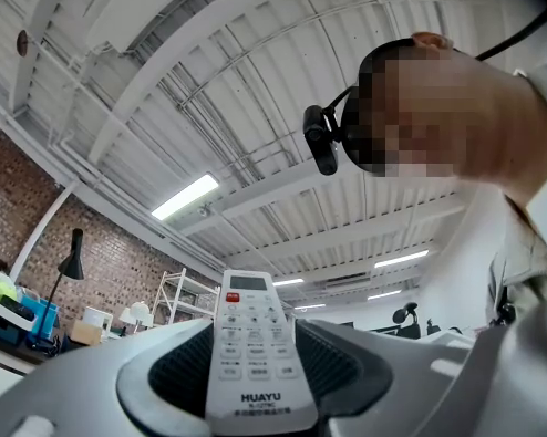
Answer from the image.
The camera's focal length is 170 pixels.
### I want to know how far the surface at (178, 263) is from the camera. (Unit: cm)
approx. 303.7 cm

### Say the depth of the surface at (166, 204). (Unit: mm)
approx. 1852 mm

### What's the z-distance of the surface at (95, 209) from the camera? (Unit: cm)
approx. 179.6 cm

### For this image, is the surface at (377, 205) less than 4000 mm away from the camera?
yes

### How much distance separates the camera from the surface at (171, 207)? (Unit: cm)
approx. 190.1 cm

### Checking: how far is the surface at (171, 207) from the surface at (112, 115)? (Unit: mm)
approx. 1263 mm

